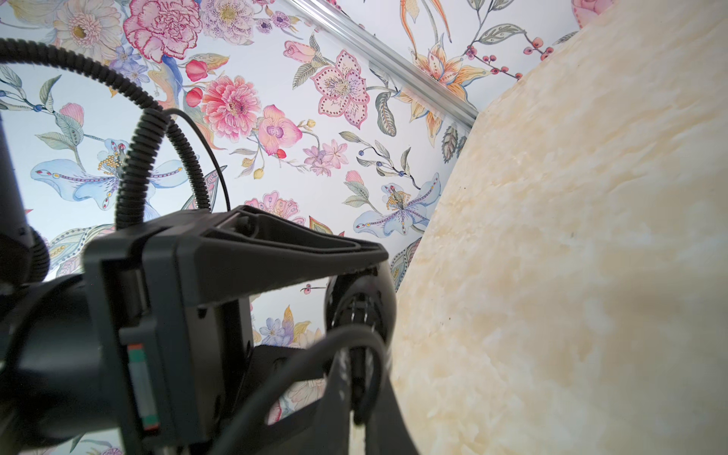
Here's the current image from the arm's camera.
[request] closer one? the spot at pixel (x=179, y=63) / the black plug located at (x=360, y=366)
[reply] the black plug located at (x=360, y=366)
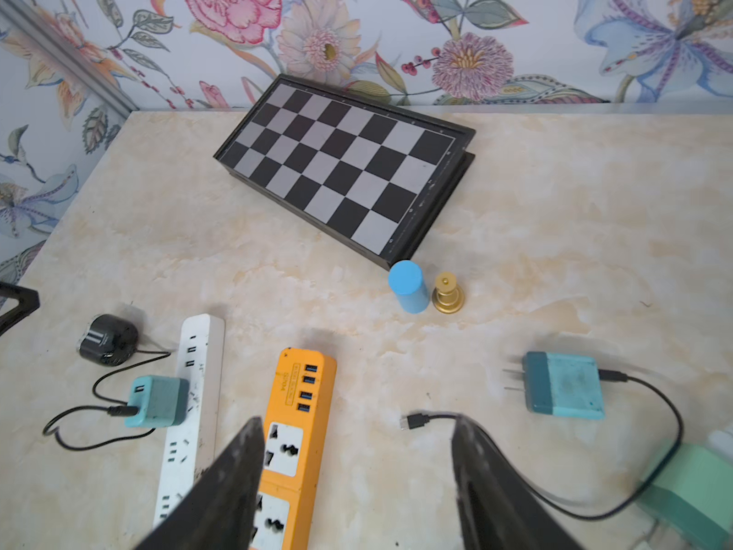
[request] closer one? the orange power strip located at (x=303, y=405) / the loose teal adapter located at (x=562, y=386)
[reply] the loose teal adapter
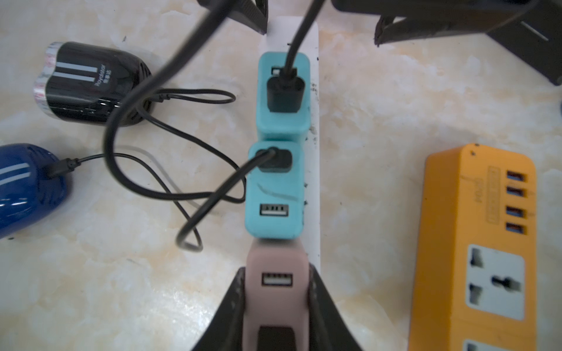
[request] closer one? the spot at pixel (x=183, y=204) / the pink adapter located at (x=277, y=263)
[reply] the pink adapter located at (x=277, y=263)
